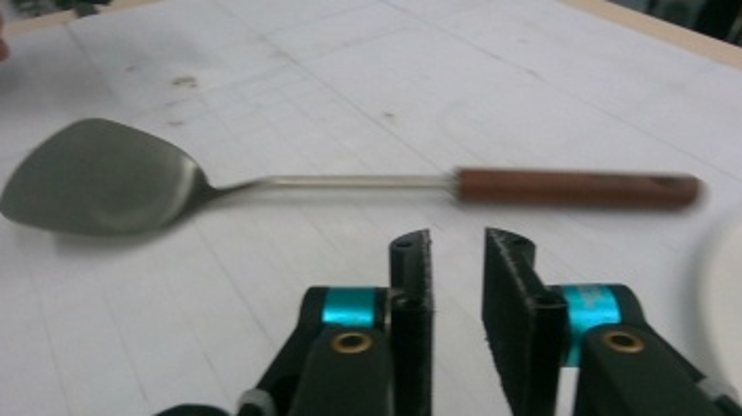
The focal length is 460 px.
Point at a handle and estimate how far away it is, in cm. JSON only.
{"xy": [487, 184], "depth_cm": 22.5}
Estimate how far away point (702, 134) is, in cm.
27.8
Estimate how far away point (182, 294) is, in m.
0.201
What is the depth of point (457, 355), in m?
0.177
